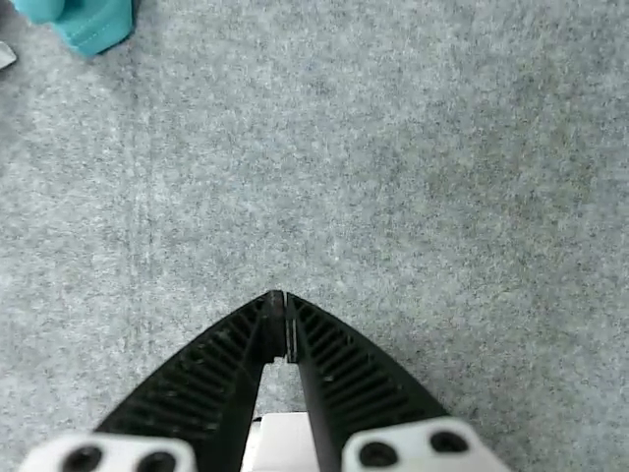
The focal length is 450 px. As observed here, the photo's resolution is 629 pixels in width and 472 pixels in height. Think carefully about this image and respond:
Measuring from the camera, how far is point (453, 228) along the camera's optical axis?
22.3 centimetres

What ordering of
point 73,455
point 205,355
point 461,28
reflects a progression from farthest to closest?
point 461,28, point 205,355, point 73,455

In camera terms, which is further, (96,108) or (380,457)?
(96,108)

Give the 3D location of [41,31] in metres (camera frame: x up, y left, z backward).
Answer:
(0.096, 0.126, -0.215)

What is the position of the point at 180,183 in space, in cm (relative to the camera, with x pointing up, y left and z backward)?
(2.4, 6.1, -22.2)

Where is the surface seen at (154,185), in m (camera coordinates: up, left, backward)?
(0.023, 0.074, -0.223)

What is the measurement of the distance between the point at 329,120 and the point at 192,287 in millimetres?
109

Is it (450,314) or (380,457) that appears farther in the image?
(450,314)

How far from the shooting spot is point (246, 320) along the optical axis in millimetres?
119

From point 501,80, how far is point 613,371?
0.157 metres

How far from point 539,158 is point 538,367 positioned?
0.105 metres

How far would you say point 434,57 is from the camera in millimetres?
215

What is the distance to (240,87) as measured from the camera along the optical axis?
0.217 m

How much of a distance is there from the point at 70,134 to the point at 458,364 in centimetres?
22.7

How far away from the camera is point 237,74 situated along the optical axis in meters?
0.216

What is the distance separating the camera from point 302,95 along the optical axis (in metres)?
0.217

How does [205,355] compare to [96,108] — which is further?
[96,108]

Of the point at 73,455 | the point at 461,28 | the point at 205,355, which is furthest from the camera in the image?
the point at 461,28

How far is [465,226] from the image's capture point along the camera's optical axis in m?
0.223

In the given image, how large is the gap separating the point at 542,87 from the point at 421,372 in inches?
6.00

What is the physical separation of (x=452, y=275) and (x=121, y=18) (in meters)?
0.199

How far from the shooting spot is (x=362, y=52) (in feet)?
0.705

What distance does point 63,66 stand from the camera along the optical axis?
0.712 ft
